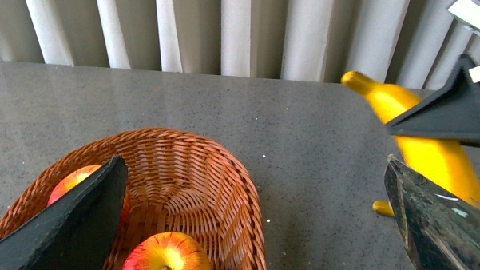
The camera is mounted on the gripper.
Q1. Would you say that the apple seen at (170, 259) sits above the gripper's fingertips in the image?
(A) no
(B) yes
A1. A

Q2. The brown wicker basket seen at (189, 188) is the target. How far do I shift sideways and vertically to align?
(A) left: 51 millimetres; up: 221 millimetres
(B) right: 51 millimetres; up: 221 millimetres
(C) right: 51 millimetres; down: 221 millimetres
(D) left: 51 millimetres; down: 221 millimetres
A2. D

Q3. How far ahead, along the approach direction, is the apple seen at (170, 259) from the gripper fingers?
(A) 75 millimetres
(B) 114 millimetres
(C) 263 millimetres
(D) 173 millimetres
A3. A

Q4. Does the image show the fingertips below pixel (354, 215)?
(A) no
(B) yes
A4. A

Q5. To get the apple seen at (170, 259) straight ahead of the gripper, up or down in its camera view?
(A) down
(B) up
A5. A

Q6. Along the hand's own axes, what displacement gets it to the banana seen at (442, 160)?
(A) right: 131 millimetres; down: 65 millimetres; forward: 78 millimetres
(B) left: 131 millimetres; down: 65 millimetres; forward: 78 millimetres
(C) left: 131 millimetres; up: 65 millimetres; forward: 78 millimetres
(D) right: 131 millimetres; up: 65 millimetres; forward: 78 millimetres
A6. A

